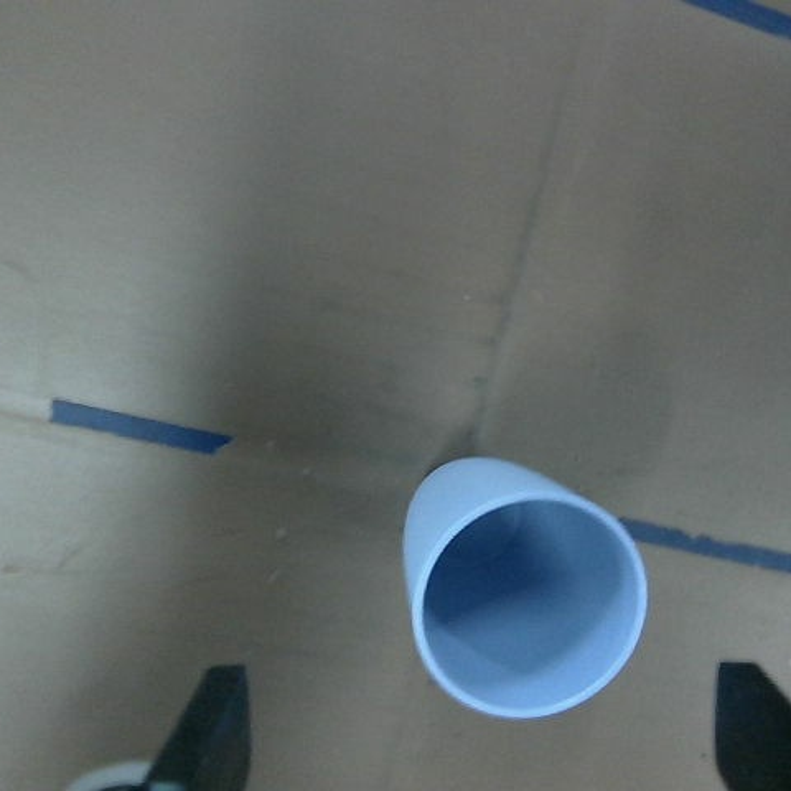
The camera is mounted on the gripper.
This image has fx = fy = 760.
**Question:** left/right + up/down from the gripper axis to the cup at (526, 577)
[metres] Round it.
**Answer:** Right 0.03m and down 0.04m

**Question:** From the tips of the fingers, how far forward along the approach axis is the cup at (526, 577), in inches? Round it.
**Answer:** 6in

